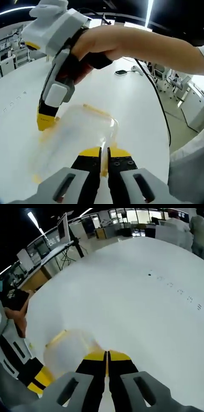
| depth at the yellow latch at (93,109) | 29 cm |
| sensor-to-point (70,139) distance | 20 cm |
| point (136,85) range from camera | 50 cm |
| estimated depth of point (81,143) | 20 cm |
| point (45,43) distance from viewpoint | 6 cm |
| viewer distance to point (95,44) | 9 cm |
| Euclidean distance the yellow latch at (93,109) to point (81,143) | 13 cm |
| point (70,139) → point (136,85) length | 46 cm |
